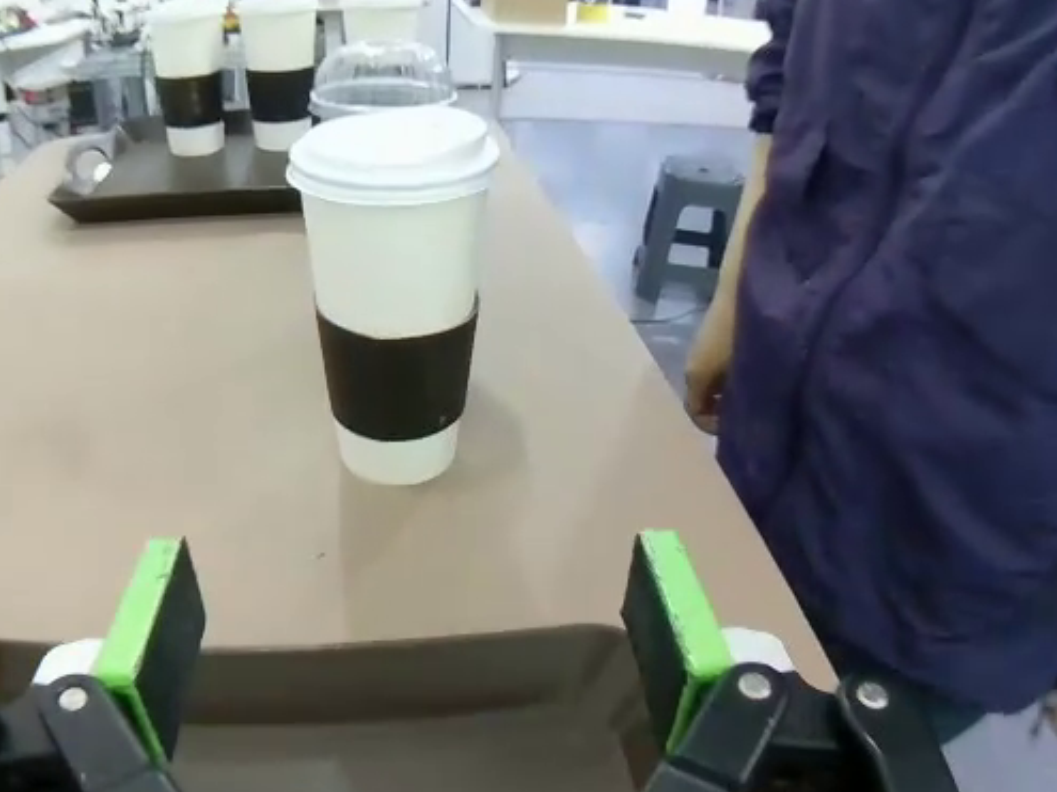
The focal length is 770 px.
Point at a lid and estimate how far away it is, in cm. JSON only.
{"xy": [411, 154], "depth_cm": 29.0}
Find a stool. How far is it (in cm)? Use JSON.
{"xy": [710, 184], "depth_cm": 222.2}
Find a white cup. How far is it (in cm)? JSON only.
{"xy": [182, 26], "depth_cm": 72.7}
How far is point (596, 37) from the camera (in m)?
1.765
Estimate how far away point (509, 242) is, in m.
0.629
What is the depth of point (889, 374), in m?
0.356
